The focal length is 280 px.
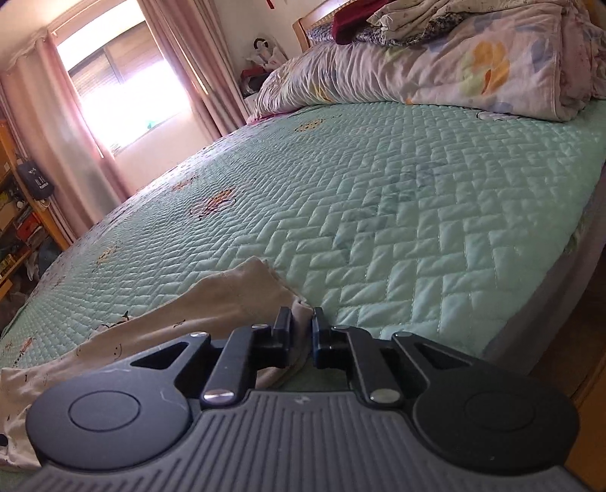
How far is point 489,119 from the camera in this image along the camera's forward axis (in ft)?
0.860

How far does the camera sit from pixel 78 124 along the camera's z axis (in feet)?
5.762

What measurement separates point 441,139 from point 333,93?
0.544m

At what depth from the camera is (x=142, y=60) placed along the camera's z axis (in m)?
2.308

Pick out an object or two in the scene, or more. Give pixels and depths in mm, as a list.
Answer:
- floral duvet [436, 72]: 352 mm
- trousers [242, 291]: 181 mm
- bedspread [417, 212]: 188 mm

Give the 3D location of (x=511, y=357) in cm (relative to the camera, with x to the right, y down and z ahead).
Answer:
(8.9, 4.7, 8.9)

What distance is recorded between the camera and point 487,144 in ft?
0.709

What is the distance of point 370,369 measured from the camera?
0.223 feet

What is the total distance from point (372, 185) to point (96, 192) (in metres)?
2.597

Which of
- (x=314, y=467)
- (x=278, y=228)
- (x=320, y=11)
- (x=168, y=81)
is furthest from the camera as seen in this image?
(x=168, y=81)

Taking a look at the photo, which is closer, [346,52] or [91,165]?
[346,52]

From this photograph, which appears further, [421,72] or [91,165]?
[91,165]

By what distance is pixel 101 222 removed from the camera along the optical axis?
137.6cm

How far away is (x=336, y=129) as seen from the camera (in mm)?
481

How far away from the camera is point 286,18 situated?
1662 mm

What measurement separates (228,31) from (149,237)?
2.566 meters

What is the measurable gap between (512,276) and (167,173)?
1664 mm

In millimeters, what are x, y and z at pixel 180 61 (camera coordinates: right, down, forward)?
(-1086, -1649, 1963)
